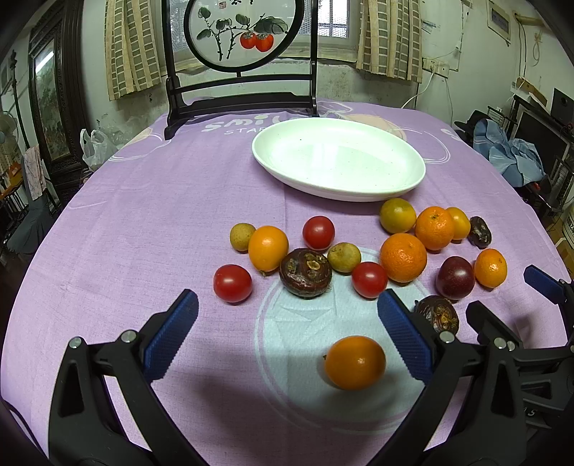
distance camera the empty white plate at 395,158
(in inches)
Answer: 12.8 inches.
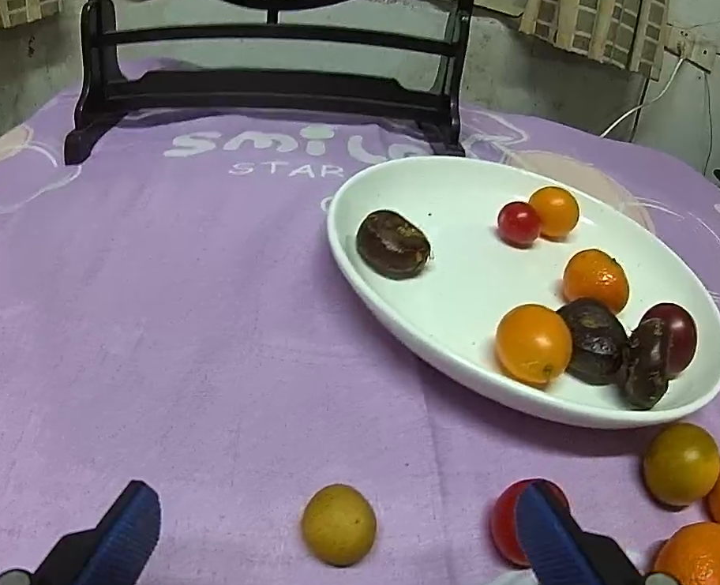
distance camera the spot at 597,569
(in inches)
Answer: 2.8 inches.
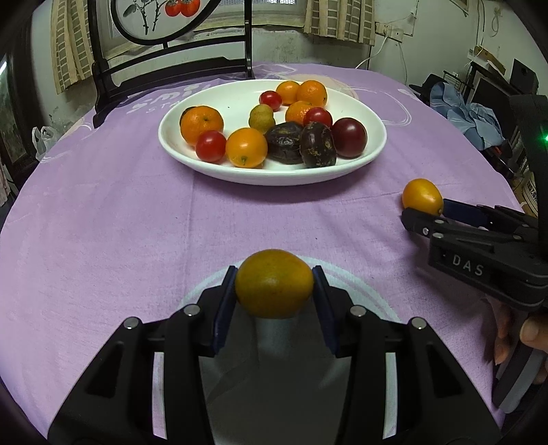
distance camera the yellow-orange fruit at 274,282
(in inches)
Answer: 3.6 inches.
